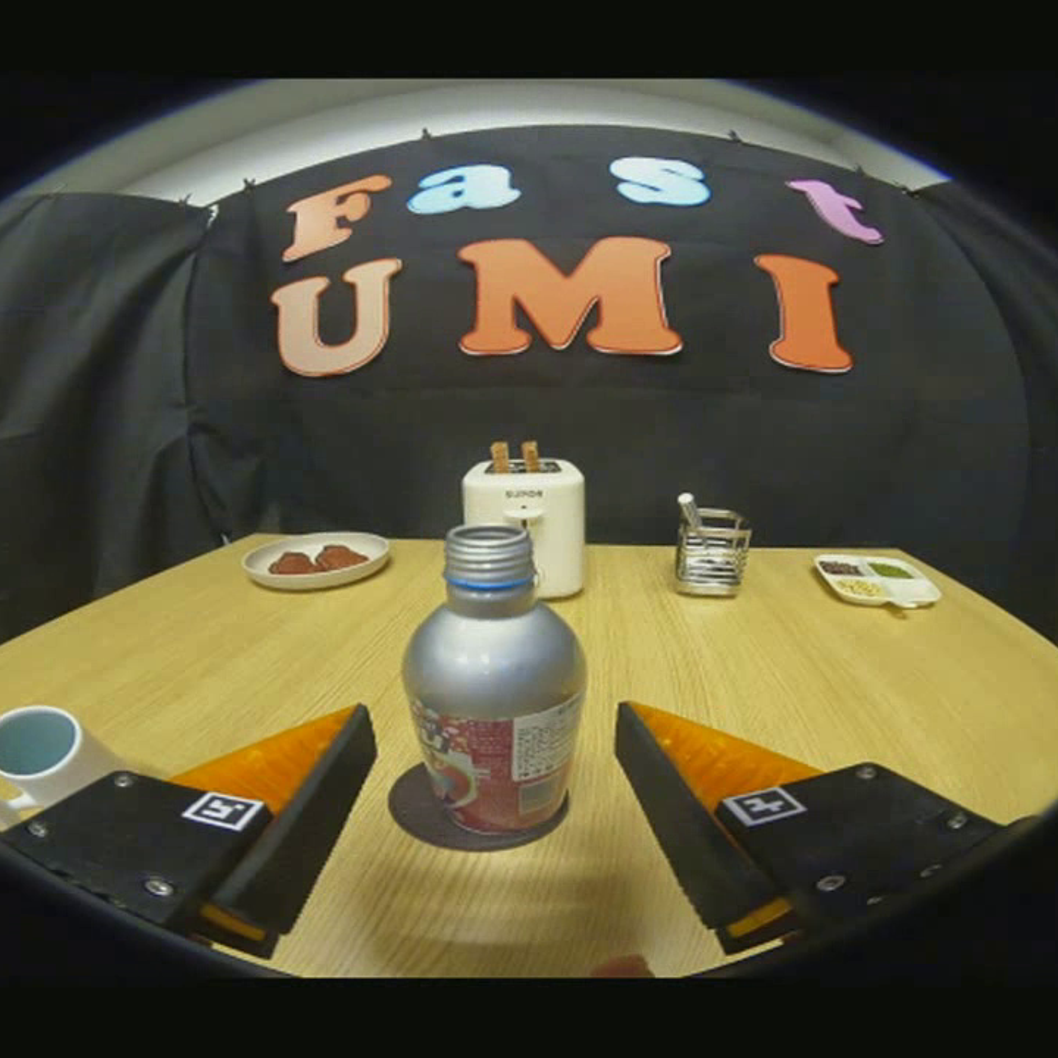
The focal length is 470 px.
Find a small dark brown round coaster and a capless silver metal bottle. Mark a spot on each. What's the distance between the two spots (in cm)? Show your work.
Small dark brown round coaster: at (418, 813), depth ≈ 22.5 cm
Capless silver metal bottle: at (497, 656), depth ≈ 16.1 cm
Difference across the image ≈ 14.0 cm
Depth difference = 22.5 - 16.1 = 6.4 cm
Distance = √(difference across the image² + depth difference²) = √(14.0² + 6.4²) = 15.4 cm
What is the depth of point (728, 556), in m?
0.498
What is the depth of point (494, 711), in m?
0.159
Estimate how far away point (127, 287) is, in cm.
68.5
